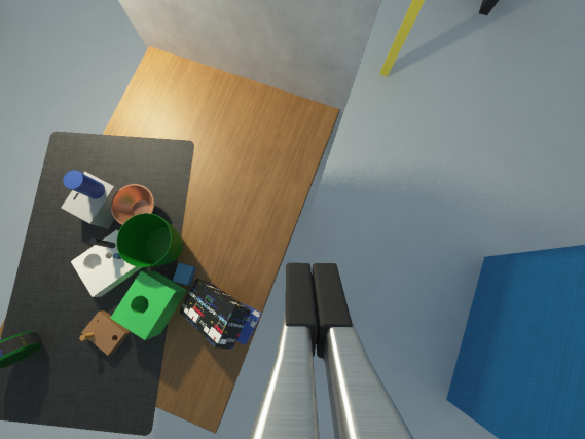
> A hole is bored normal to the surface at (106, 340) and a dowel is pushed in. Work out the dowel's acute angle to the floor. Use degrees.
90
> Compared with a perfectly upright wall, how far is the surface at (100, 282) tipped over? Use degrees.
89
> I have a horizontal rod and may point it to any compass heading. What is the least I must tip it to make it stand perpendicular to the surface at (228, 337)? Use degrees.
38
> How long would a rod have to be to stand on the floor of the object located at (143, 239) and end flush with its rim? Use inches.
3.2
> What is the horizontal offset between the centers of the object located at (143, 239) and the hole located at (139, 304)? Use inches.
5.1
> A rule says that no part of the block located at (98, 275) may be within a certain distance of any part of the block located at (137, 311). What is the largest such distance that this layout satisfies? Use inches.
1.2
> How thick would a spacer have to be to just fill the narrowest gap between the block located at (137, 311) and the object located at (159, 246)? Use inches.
0.4
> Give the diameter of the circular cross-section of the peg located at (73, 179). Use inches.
1.5
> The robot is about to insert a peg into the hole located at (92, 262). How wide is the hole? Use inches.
1.6
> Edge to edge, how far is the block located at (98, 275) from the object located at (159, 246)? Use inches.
0.5
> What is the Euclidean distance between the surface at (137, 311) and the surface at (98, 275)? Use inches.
5.2
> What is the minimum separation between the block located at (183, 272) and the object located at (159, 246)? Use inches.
0.5
